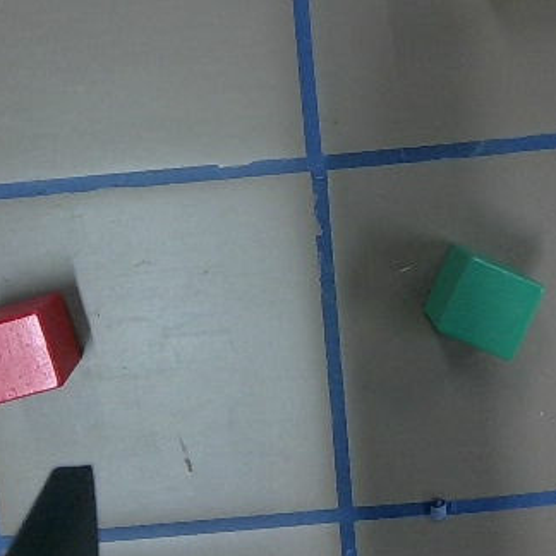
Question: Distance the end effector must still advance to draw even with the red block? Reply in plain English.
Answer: The red block lies ahead of the gripper tips, along the gripper axis, by 31.2cm.

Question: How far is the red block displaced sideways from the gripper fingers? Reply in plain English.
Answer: Taken left-right from the claw, the red block is located 16.1cm to the left.

